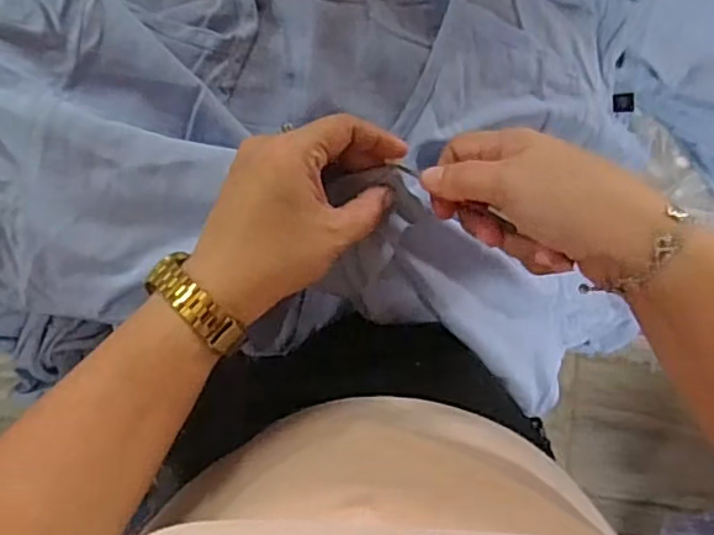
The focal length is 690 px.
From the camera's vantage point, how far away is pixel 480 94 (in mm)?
468

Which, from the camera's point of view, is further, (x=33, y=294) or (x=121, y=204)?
(x=33, y=294)

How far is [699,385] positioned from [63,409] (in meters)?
0.268

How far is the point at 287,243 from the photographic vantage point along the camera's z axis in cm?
31.6

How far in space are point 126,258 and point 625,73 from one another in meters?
0.448

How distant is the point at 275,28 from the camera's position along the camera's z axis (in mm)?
432

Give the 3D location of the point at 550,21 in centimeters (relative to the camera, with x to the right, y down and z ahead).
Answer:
(14.2, -18.2, 49.9)

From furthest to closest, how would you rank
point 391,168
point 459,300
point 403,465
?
1. point 459,300
2. point 391,168
3. point 403,465

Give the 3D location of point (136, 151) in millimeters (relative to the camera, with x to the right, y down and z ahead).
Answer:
(-125, -66, 380)

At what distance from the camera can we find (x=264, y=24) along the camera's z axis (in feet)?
1.413

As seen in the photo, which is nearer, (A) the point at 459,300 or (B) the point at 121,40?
(B) the point at 121,40

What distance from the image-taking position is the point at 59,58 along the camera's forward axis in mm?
392

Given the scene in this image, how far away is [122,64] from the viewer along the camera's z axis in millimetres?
398

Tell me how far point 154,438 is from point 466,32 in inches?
12.85

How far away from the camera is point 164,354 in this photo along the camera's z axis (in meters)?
0.301

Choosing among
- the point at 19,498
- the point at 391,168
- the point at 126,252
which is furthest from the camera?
the point at 126,252

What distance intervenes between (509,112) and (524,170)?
0.175 metres

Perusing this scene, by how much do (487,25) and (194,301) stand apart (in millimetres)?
291

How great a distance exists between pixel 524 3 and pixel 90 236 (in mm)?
343

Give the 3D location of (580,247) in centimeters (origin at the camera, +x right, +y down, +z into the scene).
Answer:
(9.7, -1.0, 30.6)

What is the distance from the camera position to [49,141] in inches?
14.82

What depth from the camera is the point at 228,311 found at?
0.311 metres

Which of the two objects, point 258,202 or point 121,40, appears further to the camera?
point 121,40
